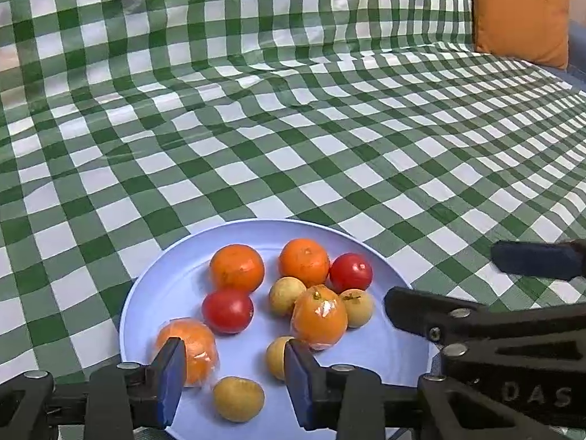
(1) Right or left: which direction should I push the green checked cloth at (54, 72) to close its gap with the photo's centre line?
A) right B) left
Solution: A)
(2) Want the green checked cloth at (54, 72) closer to the image centre? Push it from which side, left or right?
A) left B) right
Solution: A)
(3) Scanning the photo from its left edge to its right, does the centre come after or before the light blue plate at (174, 285)?
A) after B) before
Solution: A)
